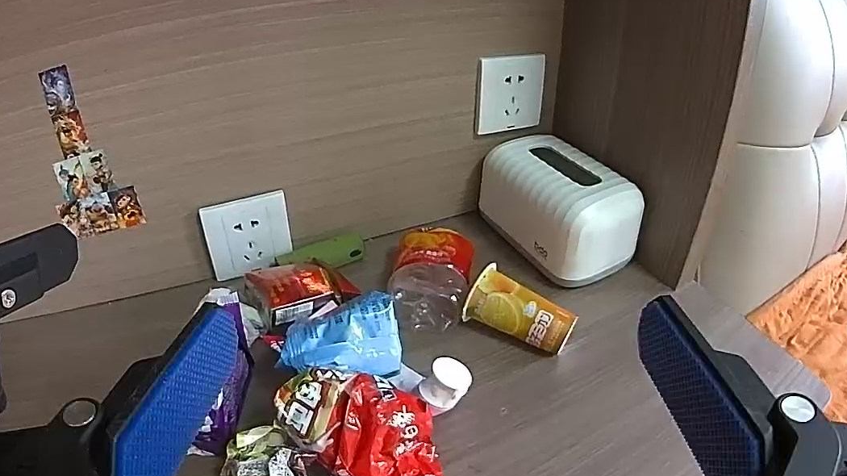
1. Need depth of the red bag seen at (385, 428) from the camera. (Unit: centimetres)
Estimated at 26.2 centimetres.
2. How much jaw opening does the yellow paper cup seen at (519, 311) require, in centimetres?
Looks like 4.3 centimetres.
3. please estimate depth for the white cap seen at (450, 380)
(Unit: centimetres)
The white cap seen at (450, 380) sits about 31.3 centimetres away.
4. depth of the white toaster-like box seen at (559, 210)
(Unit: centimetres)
Estimated at 43.2 centimetres.
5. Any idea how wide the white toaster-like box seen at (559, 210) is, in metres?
0.121 metres
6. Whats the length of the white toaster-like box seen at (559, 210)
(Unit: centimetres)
Maybe 18.3 centimetres.
